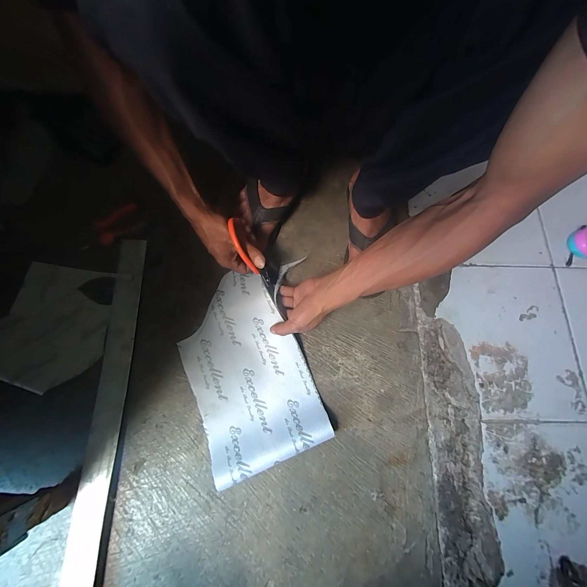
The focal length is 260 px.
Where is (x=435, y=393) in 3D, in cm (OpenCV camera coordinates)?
(26.3, 18.6, 48.7)

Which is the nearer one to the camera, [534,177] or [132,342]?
[534,177]

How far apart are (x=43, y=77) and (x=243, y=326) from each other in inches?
24.15

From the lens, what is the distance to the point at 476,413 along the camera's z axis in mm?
473

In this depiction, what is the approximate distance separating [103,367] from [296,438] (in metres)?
0.362

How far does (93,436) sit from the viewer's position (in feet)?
1.442

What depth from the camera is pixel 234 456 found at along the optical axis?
43.4 cm

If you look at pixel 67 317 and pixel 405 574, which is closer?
pixel 405 574

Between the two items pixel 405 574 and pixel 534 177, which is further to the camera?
pixel 405 574

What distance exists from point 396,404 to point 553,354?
1.061 ft

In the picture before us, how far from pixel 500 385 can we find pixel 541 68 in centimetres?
49.6

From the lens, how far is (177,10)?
0.528 feet

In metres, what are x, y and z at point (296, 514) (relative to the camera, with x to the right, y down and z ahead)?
(0.005, 0.363, 0.431)

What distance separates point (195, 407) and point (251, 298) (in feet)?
0.713

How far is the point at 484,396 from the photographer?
0.479 metres

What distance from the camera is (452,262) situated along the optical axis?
0.301 meters

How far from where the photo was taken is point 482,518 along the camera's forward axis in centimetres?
43.6

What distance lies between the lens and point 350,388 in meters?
0.486

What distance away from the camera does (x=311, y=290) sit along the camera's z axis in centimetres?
43.3

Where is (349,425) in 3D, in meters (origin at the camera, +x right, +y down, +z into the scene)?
(0.101, 0.237, 0.471)

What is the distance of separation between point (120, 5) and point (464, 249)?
13.59 inches
